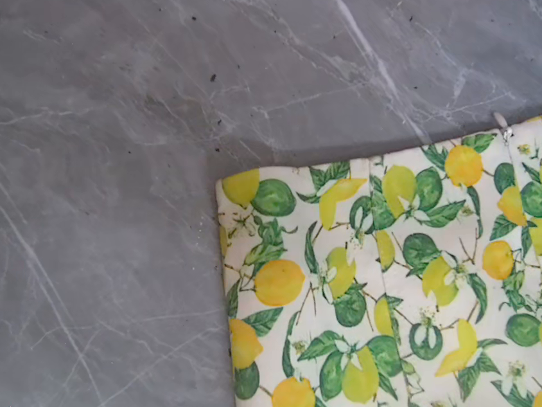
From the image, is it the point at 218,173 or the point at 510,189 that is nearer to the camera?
the point at 218,173

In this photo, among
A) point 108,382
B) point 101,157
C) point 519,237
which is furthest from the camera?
point 519,237

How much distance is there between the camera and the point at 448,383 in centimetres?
22.6

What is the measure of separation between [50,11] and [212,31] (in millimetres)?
81

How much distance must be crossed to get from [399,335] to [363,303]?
27 millimetres

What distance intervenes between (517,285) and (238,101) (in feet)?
0.611

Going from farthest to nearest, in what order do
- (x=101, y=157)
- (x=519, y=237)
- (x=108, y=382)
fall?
1. (x=519, y=237)
2. (x=101, y=157)
3. (x=108, y=382)

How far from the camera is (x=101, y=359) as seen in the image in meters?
0.200

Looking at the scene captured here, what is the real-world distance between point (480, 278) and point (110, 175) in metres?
0.207

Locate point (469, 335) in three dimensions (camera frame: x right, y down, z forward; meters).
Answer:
(0.111, 0.070, 0.233)

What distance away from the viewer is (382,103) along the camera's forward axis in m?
0.253

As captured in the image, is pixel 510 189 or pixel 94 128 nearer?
pixel 94 128

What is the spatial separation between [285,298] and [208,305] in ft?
0.129

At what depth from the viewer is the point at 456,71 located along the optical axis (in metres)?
0.266

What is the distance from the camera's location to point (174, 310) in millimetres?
210

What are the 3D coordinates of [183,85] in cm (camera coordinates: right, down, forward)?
(-4.5, -5.6, 23.6)

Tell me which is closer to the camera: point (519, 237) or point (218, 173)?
point (218, 173)

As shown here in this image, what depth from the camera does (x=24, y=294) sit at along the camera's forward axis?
0.201m

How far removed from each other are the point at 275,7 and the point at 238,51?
0.109 feet

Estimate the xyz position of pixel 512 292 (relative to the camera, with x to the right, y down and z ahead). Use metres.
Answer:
(0.139, 0.049, 0.242)

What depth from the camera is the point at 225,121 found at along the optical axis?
0.236 meters

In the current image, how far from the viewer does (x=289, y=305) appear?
218mm

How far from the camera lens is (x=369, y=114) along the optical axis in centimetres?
25.1
